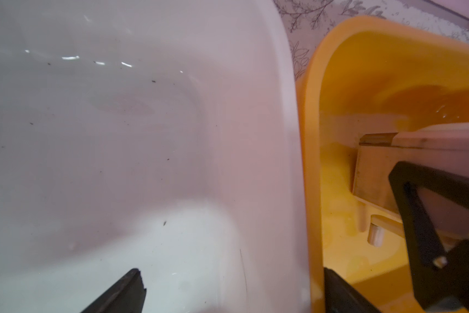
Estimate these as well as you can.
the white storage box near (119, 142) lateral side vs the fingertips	Left
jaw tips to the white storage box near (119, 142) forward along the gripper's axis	5 centimeters
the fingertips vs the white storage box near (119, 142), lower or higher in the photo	Lower
